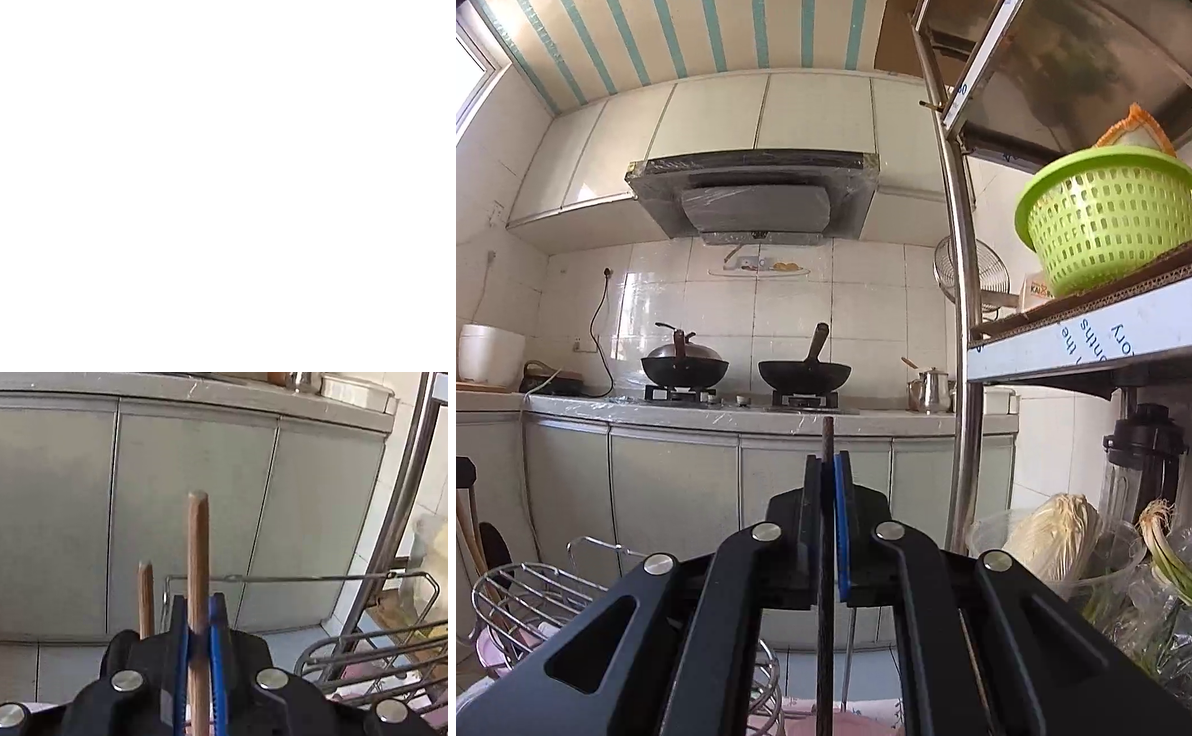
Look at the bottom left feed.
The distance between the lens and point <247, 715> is 8 cm.
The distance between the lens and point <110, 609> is 103 cm.
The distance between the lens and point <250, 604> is 120 cm.
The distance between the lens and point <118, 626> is 107 cm.
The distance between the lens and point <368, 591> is 62 cm.
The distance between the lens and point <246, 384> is 88 cm.
